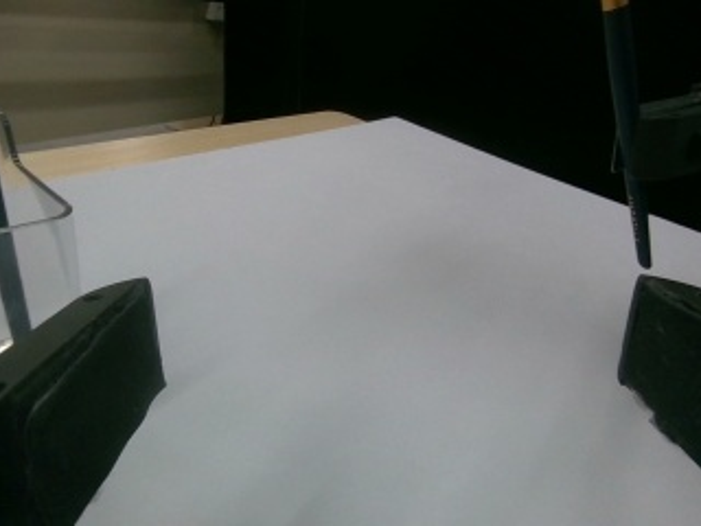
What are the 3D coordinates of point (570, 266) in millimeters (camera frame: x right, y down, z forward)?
(173, 3, 376)

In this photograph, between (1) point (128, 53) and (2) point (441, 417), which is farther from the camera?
(1) point (128, 53)

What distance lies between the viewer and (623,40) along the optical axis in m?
0.16

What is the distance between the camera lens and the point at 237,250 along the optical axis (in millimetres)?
299

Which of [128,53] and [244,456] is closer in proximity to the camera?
[244,456]

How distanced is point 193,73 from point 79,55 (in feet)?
1.46

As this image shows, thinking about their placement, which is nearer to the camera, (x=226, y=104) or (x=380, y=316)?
(x=380, y=316)

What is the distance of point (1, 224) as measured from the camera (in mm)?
155

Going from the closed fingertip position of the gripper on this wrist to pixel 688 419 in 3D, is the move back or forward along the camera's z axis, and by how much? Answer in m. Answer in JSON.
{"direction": "back", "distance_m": 0.041}

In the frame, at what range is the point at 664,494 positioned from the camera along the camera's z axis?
20.5 centimetres

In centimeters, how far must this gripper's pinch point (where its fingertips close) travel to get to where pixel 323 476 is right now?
10.2

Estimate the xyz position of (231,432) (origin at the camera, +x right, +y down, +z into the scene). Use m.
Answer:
(-0.048, 0.068, 0.187)

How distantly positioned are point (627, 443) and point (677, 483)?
23mm

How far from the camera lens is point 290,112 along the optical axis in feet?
5.31

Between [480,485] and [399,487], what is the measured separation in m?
0.03

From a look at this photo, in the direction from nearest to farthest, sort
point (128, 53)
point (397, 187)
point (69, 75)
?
point (397, 187) → point (69, 75) → point (128, 53)

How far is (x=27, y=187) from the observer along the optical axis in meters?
0.15

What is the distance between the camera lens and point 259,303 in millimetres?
260

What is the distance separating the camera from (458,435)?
0.689 ft

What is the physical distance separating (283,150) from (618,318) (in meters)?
0.33

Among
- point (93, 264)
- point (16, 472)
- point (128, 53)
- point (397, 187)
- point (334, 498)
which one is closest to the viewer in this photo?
point (16, 472)

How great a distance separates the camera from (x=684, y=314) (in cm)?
7.2

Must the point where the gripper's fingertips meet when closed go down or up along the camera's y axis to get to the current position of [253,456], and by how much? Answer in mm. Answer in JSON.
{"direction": "down", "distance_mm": 68}

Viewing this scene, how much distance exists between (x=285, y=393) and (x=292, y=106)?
1.53 meters

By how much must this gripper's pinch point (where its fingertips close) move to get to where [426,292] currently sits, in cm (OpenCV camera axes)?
(4.0, 1.2, 19.1)

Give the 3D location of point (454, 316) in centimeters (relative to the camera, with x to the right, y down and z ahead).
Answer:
(6.2, 3.2, 28.7)

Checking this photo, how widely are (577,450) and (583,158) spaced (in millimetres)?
1051
